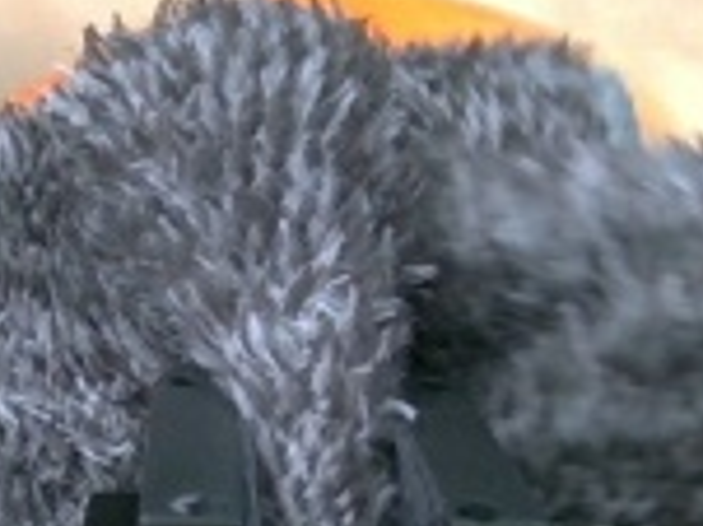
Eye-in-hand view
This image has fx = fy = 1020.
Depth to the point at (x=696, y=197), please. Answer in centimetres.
It's roughly 9.4 centimetres from the lens.
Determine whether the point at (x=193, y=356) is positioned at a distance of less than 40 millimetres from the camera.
no
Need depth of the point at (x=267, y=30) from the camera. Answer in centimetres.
Roughly 9.4 centimetres.
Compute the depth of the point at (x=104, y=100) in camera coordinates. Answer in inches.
Somewhere near 3.8 inches.
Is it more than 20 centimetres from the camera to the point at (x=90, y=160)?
no
